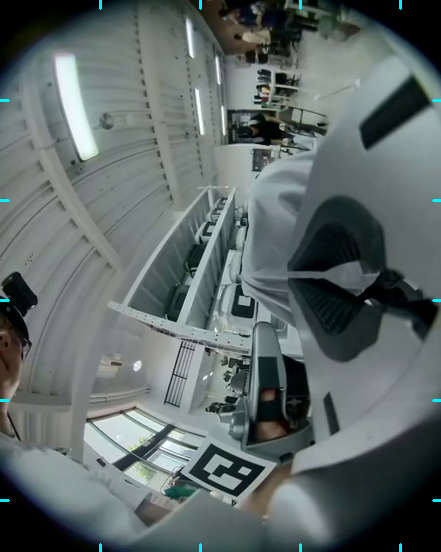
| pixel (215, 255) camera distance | 1144 mm |
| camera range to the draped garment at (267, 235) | 166 mm |
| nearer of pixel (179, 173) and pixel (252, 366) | pixel (252, 366) |
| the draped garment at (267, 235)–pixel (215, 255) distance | 993 mm |
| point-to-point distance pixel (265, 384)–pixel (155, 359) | 7534 mm |
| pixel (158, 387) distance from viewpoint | 4755 mm |
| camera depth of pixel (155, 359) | 5446 mm |
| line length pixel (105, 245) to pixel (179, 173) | 2417 mm |
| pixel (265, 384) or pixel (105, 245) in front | pixel (265, 384) |
